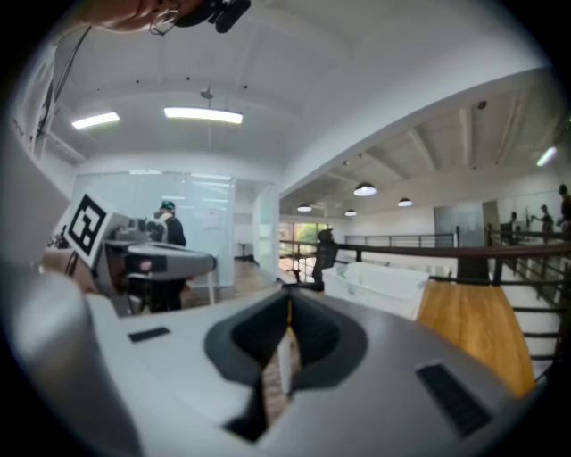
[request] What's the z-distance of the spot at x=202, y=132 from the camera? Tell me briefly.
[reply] 242 cm, roughly.
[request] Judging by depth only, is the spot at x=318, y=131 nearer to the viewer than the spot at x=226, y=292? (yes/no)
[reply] yes
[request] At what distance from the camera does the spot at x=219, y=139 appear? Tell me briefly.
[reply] Its depth is about 261 cm.
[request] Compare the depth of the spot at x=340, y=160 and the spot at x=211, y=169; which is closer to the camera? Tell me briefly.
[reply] The spot at x=340, y=160, it seems.
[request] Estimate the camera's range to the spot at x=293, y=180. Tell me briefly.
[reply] Roughly 268 cm from the viewpoint.
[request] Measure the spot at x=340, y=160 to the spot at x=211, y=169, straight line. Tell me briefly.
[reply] Roughly 256 cm in a straight line.
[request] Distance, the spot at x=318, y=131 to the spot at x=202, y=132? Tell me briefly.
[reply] Close to 262 cm.
